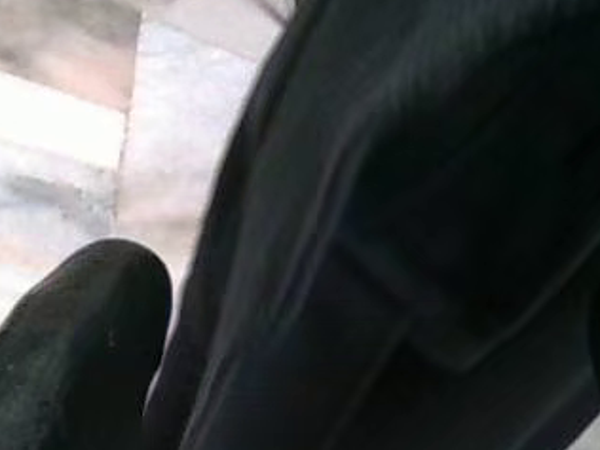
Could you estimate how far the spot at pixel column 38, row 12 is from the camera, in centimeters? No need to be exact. 110 cm
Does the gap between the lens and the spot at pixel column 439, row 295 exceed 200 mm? nope
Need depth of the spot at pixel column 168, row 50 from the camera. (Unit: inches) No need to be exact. 45 in
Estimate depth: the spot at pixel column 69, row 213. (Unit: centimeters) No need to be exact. 90 cm
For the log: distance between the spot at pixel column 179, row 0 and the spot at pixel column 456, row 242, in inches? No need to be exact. 47 in
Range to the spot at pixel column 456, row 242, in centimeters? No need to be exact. 10 cm
